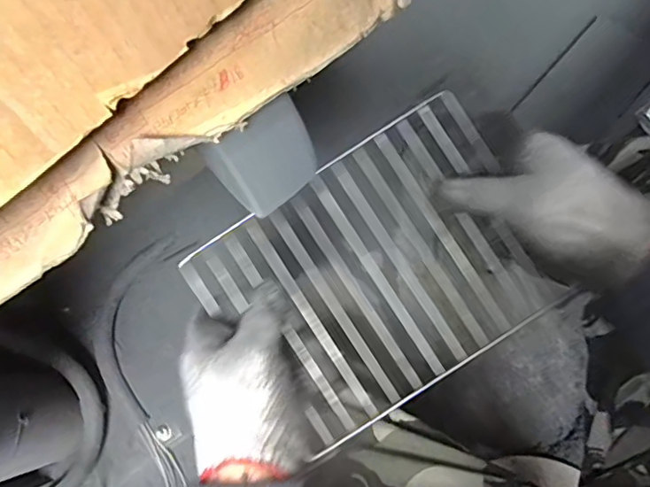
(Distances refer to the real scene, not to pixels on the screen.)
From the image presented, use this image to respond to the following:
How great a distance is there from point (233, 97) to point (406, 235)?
0.20 m

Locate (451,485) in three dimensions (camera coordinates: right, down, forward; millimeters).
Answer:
(114, 218, 502)

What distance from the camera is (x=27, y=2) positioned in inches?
7.21

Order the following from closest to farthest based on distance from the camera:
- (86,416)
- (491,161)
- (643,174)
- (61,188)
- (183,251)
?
(61,188) → (491,161) → (643,174) → (86,416) → (183,251)

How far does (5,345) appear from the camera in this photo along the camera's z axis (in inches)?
31.15

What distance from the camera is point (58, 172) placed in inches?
9.93

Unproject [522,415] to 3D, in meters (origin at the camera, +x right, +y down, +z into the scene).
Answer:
(0.325, 0.283, 0.915)

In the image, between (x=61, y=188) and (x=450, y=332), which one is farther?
(x=450, y=332)

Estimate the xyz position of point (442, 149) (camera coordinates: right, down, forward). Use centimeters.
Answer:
(9.1, -7.3, 43.0)

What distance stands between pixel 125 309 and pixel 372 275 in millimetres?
650

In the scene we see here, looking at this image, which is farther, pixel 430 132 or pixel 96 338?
pixel 96 338

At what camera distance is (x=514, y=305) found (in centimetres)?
42.8

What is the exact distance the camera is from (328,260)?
430 millimetres

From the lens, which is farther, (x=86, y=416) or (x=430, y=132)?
(x=86, y=416)

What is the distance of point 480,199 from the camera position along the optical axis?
1.275 feet

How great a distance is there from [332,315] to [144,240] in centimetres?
63.6

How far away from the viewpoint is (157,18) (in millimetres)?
215

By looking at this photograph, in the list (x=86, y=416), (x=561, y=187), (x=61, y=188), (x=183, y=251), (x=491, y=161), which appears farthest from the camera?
(x=183, y=251)

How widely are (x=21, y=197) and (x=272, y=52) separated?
0.14m

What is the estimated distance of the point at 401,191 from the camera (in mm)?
429

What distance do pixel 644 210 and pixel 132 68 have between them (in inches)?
11.95

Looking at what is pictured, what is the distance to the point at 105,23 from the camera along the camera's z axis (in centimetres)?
20.2
